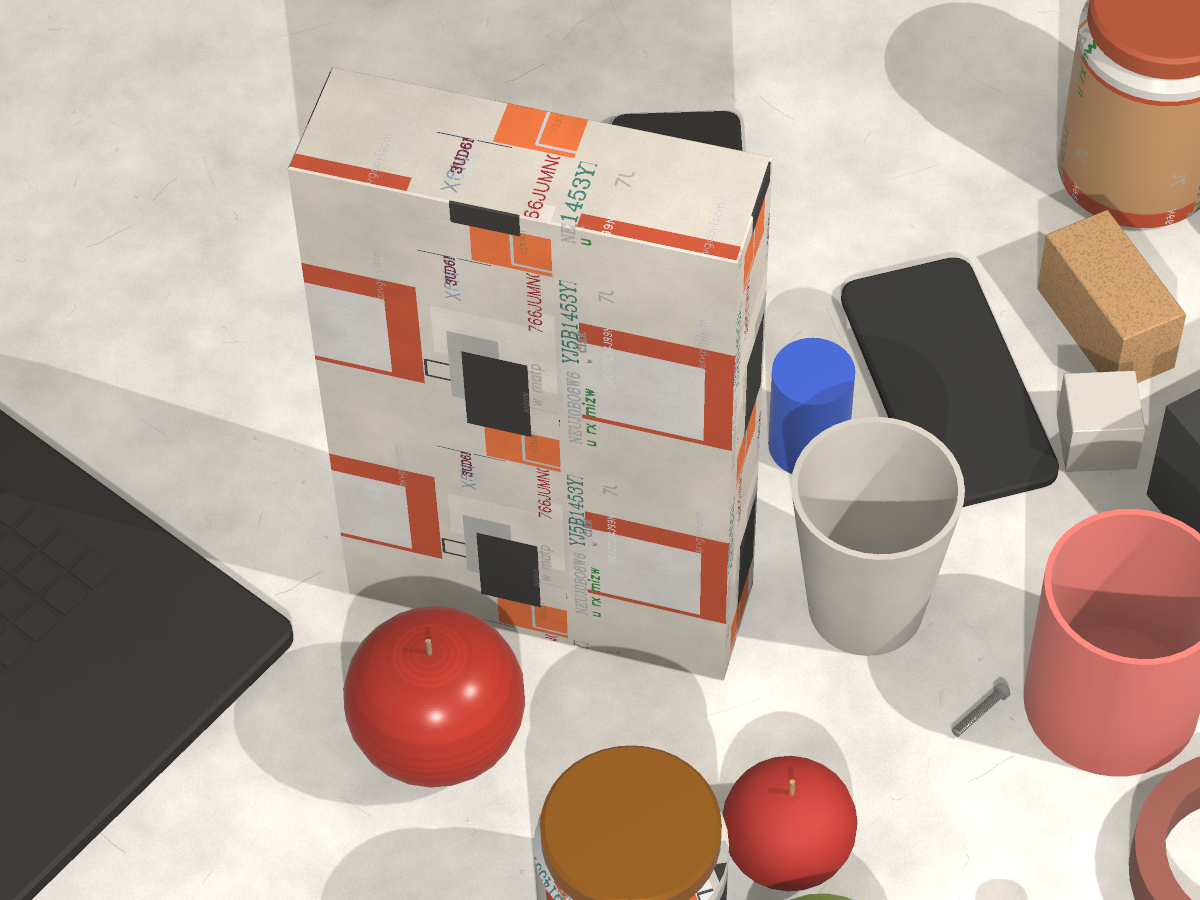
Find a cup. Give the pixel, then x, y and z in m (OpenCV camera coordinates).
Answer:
(873, 512), at (0.131, 0.030, 1.532)

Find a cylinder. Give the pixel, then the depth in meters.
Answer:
(807,396), 1.544 meters

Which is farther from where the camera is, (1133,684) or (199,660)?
(199,660)

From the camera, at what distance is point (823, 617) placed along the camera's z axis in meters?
1.52

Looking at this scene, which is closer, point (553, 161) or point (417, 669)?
point (553, 161)

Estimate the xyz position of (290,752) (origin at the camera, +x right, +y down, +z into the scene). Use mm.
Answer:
(-145, 142, 1506)

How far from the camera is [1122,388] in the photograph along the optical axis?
62.06 inches

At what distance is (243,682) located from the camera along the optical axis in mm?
1517

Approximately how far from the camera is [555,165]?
1293mm

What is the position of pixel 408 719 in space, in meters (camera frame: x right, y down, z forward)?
(-0.086, 0.121, 1.438)

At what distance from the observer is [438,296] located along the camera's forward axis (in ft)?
4.38

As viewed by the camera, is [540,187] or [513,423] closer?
[540,187]

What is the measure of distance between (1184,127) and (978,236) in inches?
5.04

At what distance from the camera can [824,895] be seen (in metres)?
1.40

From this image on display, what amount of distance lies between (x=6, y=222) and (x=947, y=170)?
498 mm

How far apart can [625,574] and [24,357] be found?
365 millimetres

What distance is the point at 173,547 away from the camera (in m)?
1.56

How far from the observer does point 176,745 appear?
149.7 centimetres

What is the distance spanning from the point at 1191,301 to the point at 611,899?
0.51m
